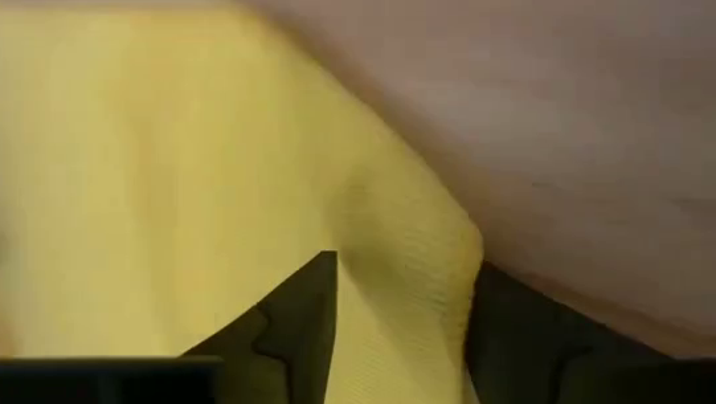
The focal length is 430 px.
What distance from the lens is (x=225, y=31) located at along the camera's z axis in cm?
13.7

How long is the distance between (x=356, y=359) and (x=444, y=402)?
0.093 feet

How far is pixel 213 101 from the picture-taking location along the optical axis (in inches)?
5.79

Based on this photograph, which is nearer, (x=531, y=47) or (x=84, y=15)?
(x=531, y=47)

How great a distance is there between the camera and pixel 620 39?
83mm

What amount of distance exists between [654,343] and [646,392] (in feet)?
0.177

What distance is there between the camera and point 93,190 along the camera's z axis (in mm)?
212

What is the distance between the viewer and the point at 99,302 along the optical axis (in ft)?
0.757

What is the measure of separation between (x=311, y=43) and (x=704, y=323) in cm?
11.5

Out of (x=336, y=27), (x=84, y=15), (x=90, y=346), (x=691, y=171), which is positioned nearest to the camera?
(x=691, y=171)

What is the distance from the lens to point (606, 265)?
0.297 ft

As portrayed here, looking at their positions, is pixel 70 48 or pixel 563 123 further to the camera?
pixel 70 48

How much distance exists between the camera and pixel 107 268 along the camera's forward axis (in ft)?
0.715

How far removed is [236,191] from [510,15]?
102 mm

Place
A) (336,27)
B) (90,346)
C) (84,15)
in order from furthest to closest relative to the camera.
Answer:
(90,346), (84,15), (336,27)

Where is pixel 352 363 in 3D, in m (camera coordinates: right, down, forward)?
(-0.002, 0.049, 0.132)

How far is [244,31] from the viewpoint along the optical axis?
5.24 inches

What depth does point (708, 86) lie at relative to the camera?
76 mm

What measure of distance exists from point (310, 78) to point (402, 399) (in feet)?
0.315

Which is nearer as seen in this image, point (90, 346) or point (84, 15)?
point (84, 15)

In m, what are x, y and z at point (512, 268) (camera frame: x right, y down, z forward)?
(0.037, 0.016, 0.102)

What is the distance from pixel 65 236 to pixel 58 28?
0.111 m

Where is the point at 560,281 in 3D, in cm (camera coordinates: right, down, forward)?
(4.6, 1.8, 9.7)
